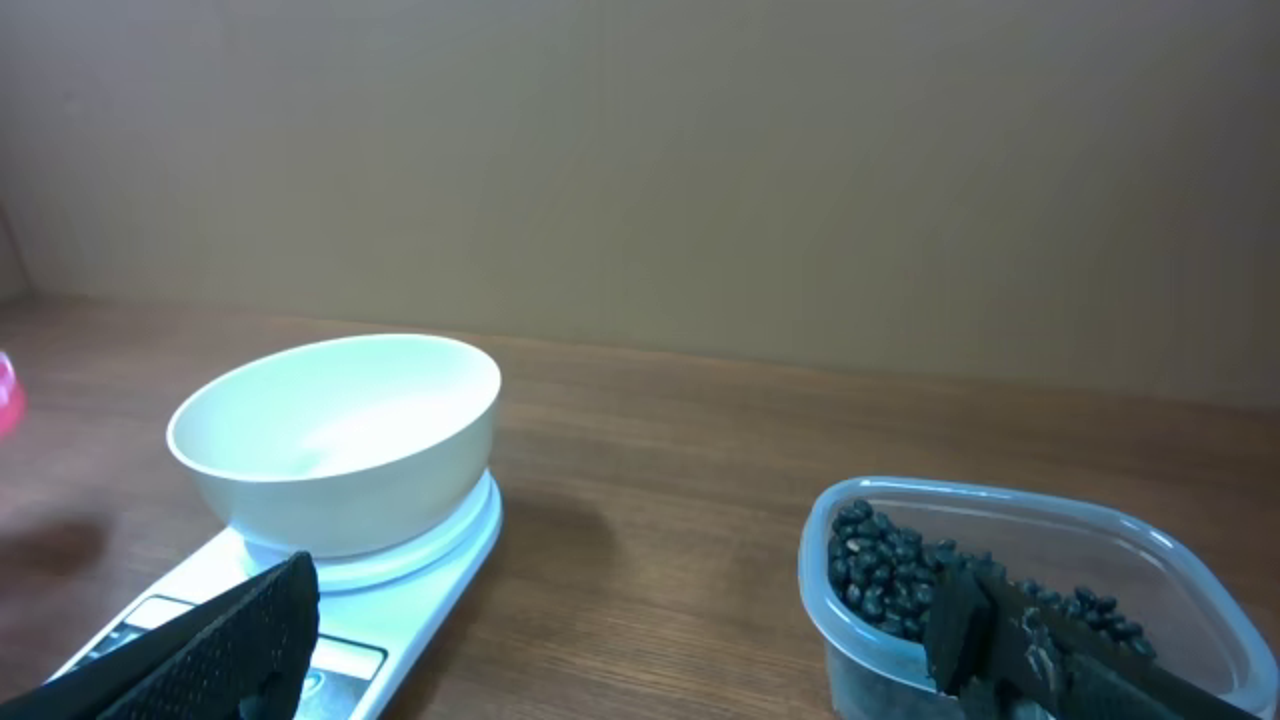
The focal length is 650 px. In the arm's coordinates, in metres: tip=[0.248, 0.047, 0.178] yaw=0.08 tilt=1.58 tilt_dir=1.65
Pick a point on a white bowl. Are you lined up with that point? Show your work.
White bowl: pixel (331, 441)
Spot straight below the gripper: below the picture
Error right in the picture ≈ -0.191 m
Error up in the picture ≈ 0.273 m
Picture right, in the arm's axes = (cos(yaw), sin(yaw)) = (cos(0.08), sin(0.08)) = (0.997, 0.080)
Picture up, in the arm's axes = (-sin(yaw), cos(yaw)) = (-0.080, 0.997)
Move = error right · picture right + error up · picture up = -0.191 · (0.997, 0.080) + 0.273 · (-0.080, 0.997) = (-0.212, 0.257) m
New position = tip + move = (0.248, 0.047) + (-0.212, 0.257) = (0.036, 0.304) m
Distance to move = √((-0.212)² + 0.257²) = 0.333 m
Lined up (within 0.02 m)? 0.333 ≥ 0.02, so no
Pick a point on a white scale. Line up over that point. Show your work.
White scale: pixel (389, 589)
Spot straight below the gripper: below the picture
Error right in the picture ≈ -0.124 m
Error up in the picture ≈ 0.175 m
Picture right, in the arm's axes = (cos(yaw), sin(yaw)) = (cos(0.08), sin(0.08)) = (0.997, 0.080)
Picture up, in the arm's axes = (-sin(yaw), cos(yaw)) = (-0.080, 0.997)
Move = error right · picture right + error up · picture up = -0.124 · (0.997, 0.080) + 0.175 · (-0.080, 0.997) = (-0.138, 0.165) m
New position = tip + move = (0.248, 0.047) + (-0.138, 0.165) = (0.110, 0.212) m
Distance to move = √((-0.138)² + 0.165²) = 0.215 m
Lined up to begin with (within 0.02 m)? 0.215 ≥ 0.02, so no
